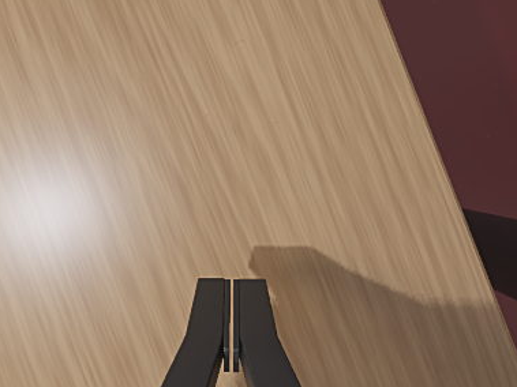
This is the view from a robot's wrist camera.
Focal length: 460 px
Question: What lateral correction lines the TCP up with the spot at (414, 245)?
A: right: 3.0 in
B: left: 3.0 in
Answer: A

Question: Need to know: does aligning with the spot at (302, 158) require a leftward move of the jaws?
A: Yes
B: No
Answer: B

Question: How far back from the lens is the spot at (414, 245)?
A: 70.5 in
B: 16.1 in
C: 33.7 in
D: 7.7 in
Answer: D

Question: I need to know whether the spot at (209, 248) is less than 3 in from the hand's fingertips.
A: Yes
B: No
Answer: A

